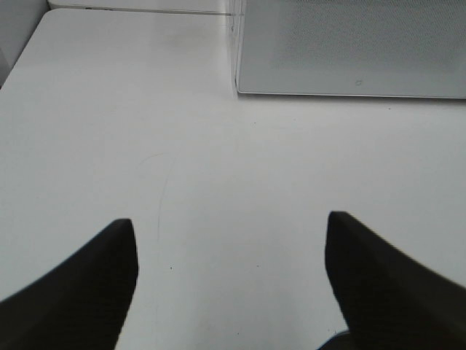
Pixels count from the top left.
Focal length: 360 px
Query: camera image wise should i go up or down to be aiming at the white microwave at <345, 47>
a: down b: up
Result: b: up
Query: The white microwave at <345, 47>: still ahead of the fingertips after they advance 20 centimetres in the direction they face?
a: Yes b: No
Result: a: Yes
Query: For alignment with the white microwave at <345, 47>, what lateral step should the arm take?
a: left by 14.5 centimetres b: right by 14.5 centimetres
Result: b: right by 14.5 centimetres
